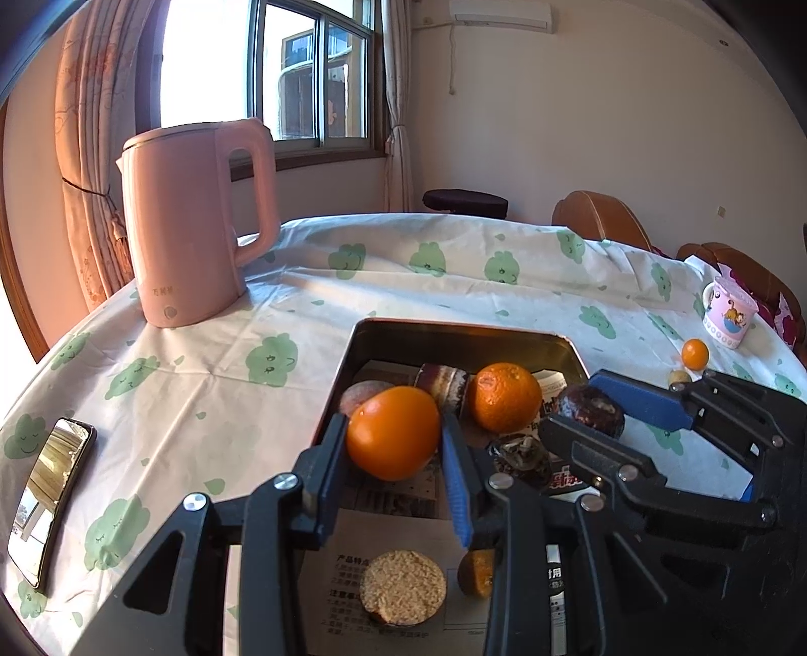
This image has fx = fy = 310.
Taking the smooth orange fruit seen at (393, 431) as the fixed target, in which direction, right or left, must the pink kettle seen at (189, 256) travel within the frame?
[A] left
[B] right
B

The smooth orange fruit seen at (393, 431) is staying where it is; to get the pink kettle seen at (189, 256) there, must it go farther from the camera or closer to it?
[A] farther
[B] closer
B

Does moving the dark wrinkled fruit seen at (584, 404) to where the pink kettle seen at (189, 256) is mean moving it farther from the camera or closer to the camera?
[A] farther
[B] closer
A

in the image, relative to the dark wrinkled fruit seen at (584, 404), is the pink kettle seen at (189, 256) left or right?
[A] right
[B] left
B

